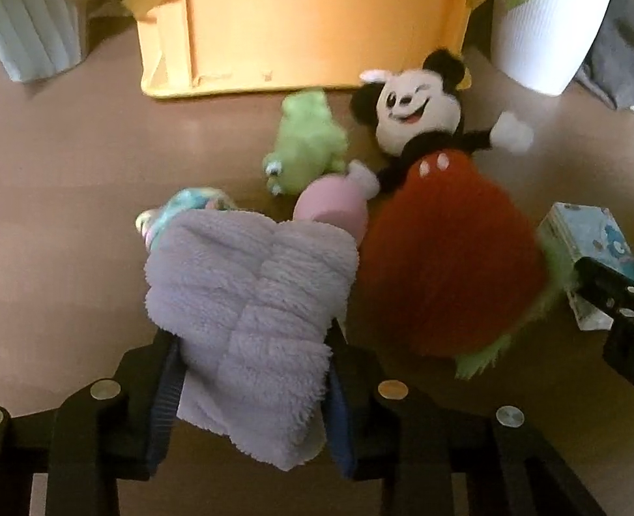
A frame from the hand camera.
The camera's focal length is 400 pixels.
What distance separates the folded lilac towel seen at x=245, y=311 from the point at x=134, y=175?
A. 42.4 centimetres
B. 27.0 centimetres
C. 17.2 centimetres
D. 11.0 centimetres
=> C.
Quick one: depth of the folded lilac towel seen at x=245, y=311?
A. 15.9 centimetres
B. 10.0 centimetres
=> B.
At what distance from the camera does the point at x=252, y=130 appear?
A. 16.3 centimetres
B. 26.7 centimetres
C. 43.6 centimetres
=> B.
Hey, which is nearer the camera, the point at x=134, y=175 or the point at x=20, y=319?
A. the point at x=134, y=175
B. the point at x=20, y=319
=> B.
If I'm looking through this camera, how far away is the point at x=327, y=229?
A. 23.7 centimetres
B. 11.7 centimetres
C. 5.8 centimetres
D. 2.8 centimetres
=> B.
From this vantage point, how far off is the point at x=547, y=57?
A. 67.8 centimetres
B. 34.5 centimetres
=> B.
depth check: the point at x=216, y=51 vs the point at x=302, y=174, which is farther
A. the point at x=216, y=51
B. the point at x=302, y=174
=> A.
So how far is the point at x=327, y=229 from the point at x=547, y=57?
A. 18.6 centimetres
B. 39.6 centimetres
C. 12.7 centimetres
D. 27.1 centimetres
=> B.
